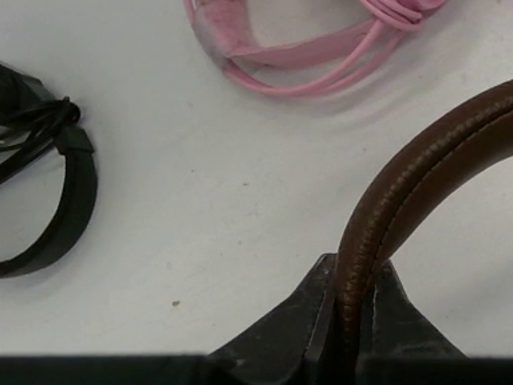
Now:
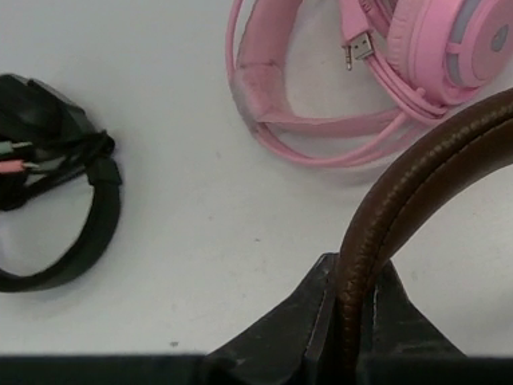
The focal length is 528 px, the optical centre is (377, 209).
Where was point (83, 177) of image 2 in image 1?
[52, 151]
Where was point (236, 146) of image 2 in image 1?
[208, 94]
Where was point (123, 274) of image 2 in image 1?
[111, 243]
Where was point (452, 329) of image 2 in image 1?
[456, 238]
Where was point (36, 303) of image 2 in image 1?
[24, 289]
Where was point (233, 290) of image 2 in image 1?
[228, 239]
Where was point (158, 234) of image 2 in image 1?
[141, 196]
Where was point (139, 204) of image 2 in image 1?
[116, 169]
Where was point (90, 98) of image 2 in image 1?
[45, 69]
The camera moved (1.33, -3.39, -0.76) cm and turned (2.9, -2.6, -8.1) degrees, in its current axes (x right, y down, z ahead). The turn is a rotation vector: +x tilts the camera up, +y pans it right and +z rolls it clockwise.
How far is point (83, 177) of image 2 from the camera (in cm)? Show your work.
Match in image 1: (52, 151)
Lens distortion: small
With the camera's turn undone = (52, 151) rotated by (-2.9, 2.6, 8.1) degrees = (95, 137)
Disparity in y = 137 − 177 = -40 px
Pixels from centre = 137 − 209 = -72 px
Depth = (focal length × move down − pixels from centre × move ahead) / disparity = (528 × (-3.39) − (-72) × (-0.76)) / (-40) = (-1789.92 − 54.72) / (-40) = -1844.64 / (-40) = 46.1 cm
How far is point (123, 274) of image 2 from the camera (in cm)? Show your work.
Match in image 1: (111, 243)
Lens distortion: small
With the camera's turn undone = (111, 243) rotated by (-2.9, 2.6, 8.1) degrees = (136, 233)
Disparity in y = 233 − 274 = -41 px
Pixels from centre = 233 − 209 = 24 px
Depth = (focal length × move down − pixels from centre × move ahead) / disparity = (528 × (-3.39) − 24 × (-0.76)) / (-41) = (-1789.92 − (-18.24)) / (-41) = -1771.68 / (-41) = 43.2 cm
